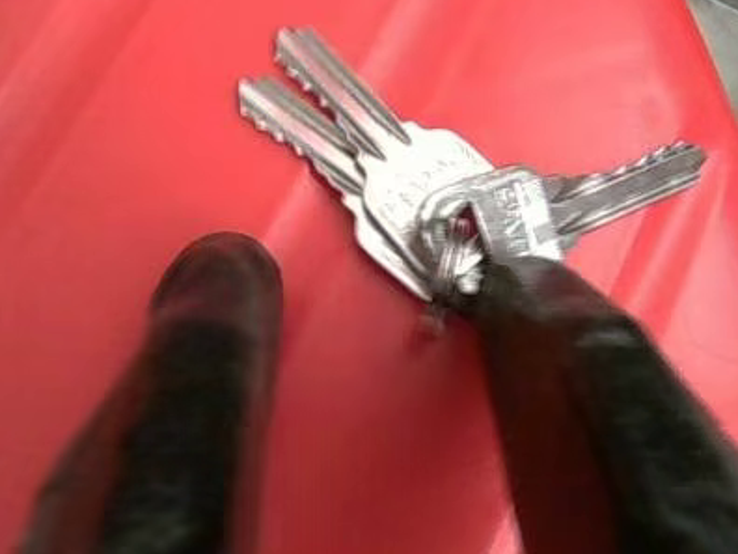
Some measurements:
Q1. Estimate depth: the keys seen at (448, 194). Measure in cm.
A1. roughly 10.6 centimetres

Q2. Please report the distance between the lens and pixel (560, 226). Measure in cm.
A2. roughly 11.3 centimetres

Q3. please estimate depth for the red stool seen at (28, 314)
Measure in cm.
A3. roughly 10.1 centimetres

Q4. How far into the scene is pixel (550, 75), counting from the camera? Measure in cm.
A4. roughly 11.8 centimetres

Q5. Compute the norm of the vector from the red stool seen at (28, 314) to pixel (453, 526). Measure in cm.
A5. roughly 6.4 centimetres

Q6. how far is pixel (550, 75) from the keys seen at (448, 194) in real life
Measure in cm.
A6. roughly 2.9 centimetres

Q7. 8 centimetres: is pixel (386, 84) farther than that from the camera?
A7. yes

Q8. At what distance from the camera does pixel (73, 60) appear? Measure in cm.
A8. roughly 10.8 centimetres

